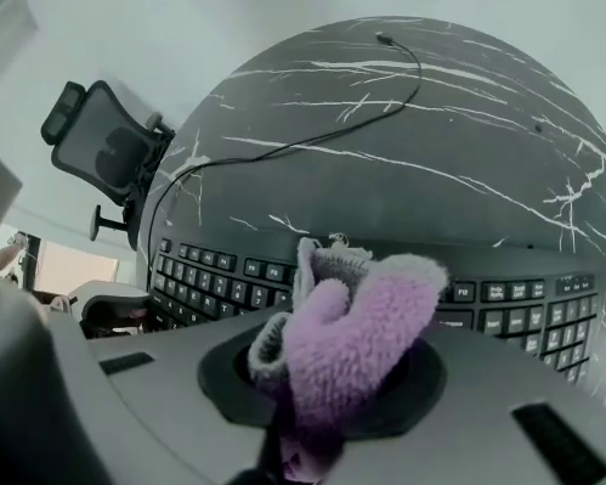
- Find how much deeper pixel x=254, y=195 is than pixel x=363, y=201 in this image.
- 1.5 inches
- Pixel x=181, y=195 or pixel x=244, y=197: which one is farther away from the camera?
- pixel x=181, y=195
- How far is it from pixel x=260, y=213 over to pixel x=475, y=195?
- 7.7 inches
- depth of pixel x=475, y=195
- 4.4 inches
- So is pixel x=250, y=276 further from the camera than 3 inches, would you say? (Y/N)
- Y
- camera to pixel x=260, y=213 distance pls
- 7.0 inches
